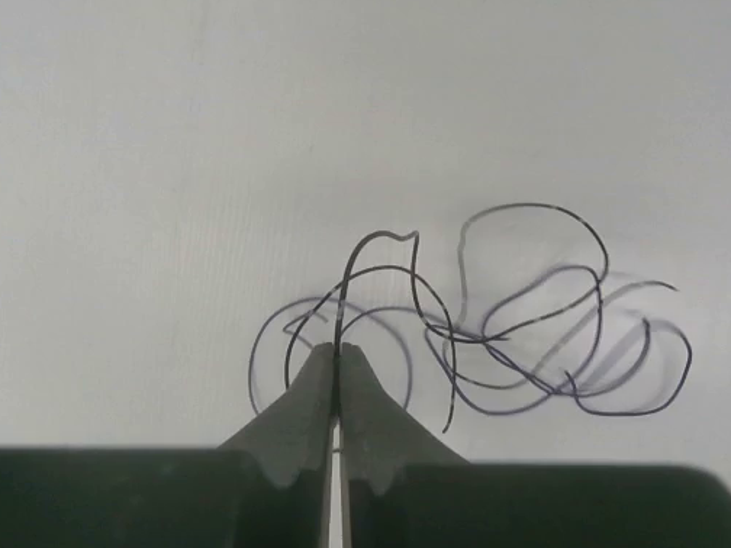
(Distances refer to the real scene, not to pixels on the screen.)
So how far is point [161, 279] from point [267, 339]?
8.5 centimetres.
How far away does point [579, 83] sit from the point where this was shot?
32.6 centimetres.
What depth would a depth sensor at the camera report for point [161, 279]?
37.5 centimetres.
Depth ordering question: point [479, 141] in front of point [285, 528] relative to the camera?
Nope.
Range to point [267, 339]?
36.2 centimetres.
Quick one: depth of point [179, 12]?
37.1 centimetres.
